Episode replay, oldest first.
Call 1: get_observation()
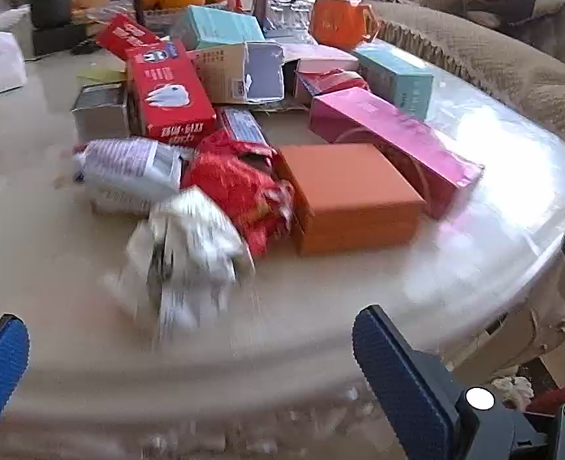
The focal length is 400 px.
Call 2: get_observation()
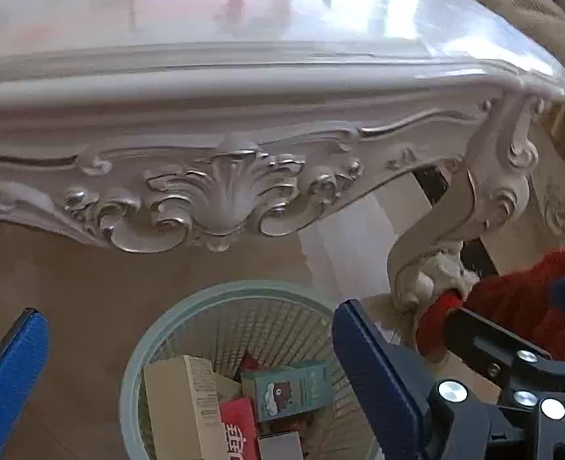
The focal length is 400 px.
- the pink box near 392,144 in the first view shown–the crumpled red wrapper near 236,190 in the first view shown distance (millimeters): 110
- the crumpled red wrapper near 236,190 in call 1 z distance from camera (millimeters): 174
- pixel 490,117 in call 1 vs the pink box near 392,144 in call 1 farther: pixel 490,117 in call 1
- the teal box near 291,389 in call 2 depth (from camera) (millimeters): 383
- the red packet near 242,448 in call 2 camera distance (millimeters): 345
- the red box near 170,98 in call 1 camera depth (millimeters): 233
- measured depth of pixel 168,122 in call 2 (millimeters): 236
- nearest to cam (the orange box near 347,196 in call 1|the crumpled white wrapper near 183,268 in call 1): crumpled white wrapper
